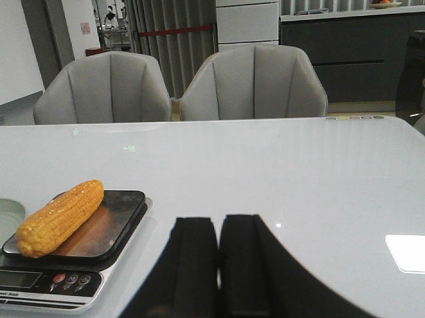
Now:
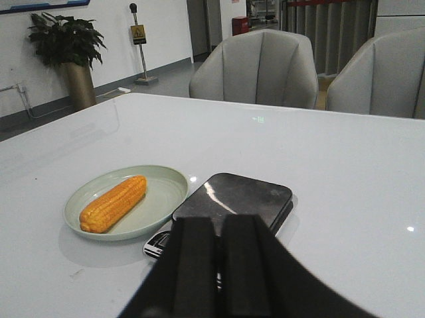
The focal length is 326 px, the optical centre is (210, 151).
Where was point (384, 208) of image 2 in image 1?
[232, 193]
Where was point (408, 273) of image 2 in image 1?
hidden
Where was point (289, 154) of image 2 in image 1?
[146, 162]
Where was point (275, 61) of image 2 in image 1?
[127, 81]
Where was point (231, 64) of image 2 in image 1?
[80, 87]
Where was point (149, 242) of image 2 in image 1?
out of view
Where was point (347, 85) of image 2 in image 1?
[196, 97]
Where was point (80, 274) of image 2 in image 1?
out of view
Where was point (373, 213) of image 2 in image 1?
[223, 199]
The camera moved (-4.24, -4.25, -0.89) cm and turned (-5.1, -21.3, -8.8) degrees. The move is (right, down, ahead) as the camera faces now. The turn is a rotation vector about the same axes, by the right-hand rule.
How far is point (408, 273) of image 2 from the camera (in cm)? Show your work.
Match in image 1: hidden, so can't triangulate
Depth by eye ≈ 37.8 cm
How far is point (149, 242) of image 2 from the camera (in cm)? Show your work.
Match in image 1: out of view, so can't triangulate
Depth by eye ≈ 42.7 cm
